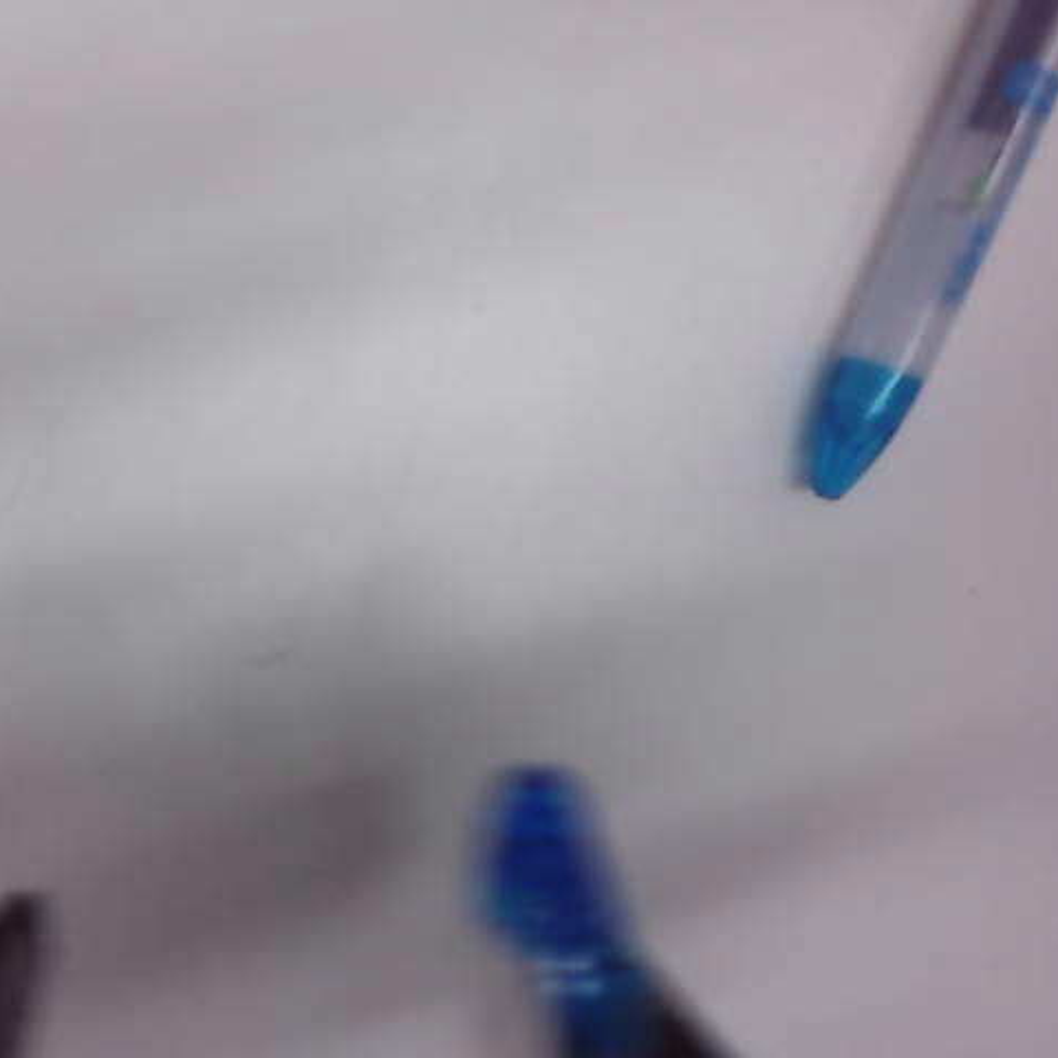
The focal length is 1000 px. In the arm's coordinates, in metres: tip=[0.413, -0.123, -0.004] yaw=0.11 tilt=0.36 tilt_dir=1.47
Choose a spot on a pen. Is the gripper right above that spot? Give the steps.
Pen: pixel (937, 252)
Where the gripper would land: (307, 774)
Error right in the image ~ 0.075 m
Error up in the image ~ 0.069 m
Image right, in the arm's axes = (cos(yaw), sin(yaw)) = (cos(0.11), sin(0.11)) = (0.994, 0.110)
Image up, in the arm's axes = (-sin(yaw), cos(yaw)) = (-0.110, 0.994)
Move = error right * image right + error up * image up = 0.075 * (0.994, 0.110) + 0.069 * (-0.110, 0.994) = (0.067, 0.077) m
New position = tip + move = (0.413, -0.123) + (0.067, 0.077) = (0.480, -0.046) m
Distance to move = sqrt(0.067**2 + 0.077**2) = 0.102 m
Lined up (within 0.02 m)? 0.102 >= 0.02, so no
